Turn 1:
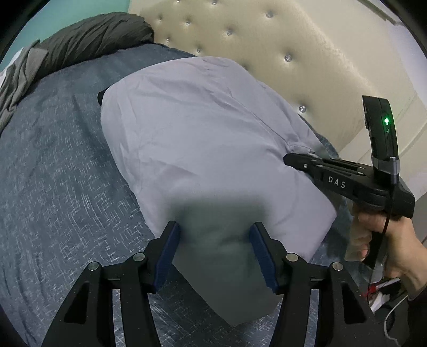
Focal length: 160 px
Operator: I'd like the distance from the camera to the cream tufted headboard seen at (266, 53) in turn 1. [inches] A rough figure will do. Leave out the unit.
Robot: 12
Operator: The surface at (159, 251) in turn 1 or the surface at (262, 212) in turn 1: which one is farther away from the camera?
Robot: surface at (262, 212) in turn 1
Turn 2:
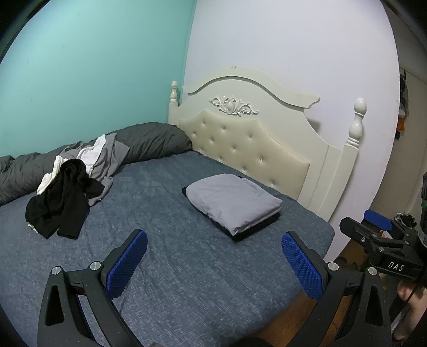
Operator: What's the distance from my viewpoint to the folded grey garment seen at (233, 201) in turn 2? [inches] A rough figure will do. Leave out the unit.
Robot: 24
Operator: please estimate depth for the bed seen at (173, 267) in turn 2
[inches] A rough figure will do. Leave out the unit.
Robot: 17
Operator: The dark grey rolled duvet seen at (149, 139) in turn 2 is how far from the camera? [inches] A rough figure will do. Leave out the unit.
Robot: 41
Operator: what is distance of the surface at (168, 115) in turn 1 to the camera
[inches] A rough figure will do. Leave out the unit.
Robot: 6
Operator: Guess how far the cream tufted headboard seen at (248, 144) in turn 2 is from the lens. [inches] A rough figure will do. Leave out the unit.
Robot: 35
